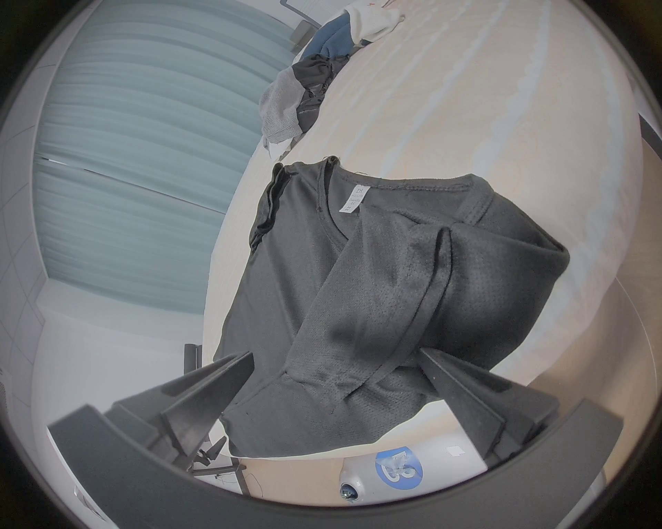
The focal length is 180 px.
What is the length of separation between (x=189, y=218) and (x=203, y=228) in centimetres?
17.5

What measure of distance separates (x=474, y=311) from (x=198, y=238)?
2.038 metres

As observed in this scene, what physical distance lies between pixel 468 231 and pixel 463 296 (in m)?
0.032

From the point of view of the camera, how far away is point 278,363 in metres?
0.194

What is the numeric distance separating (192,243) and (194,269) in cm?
38.0

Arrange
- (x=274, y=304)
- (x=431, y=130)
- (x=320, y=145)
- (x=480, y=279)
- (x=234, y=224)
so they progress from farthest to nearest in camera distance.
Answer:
(x=234, y=224), (x=320, y=145), (x=274, y=304), (x=431, y=130), (x=480, y=279)

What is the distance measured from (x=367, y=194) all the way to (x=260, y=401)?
294 millimetres

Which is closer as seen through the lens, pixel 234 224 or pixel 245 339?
pixel 245 339

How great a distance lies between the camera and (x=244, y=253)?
1.474 ft

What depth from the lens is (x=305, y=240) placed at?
213 millimetres

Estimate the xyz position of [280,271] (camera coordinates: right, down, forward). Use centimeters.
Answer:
(-7.0, 0.9, 24.0)

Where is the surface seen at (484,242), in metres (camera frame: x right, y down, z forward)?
(0.073, -0.011, 0.069)

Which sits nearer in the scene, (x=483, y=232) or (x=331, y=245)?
(x=483, y=232)

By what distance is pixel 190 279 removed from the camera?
1.813 m

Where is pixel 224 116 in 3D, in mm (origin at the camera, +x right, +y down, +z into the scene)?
(-788, -1098, 955)

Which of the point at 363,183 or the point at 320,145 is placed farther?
the point at 320,145

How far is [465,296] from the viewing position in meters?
0.074

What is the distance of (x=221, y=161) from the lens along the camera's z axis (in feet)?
3.887

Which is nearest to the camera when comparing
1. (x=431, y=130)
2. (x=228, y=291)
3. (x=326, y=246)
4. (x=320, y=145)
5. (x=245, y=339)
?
(x=431, y=130)

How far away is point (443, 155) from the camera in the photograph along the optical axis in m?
0.104

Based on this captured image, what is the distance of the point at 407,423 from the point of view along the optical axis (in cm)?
8.4

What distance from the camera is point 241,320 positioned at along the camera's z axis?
13.29 inches

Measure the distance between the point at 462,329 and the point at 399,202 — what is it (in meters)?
0.096
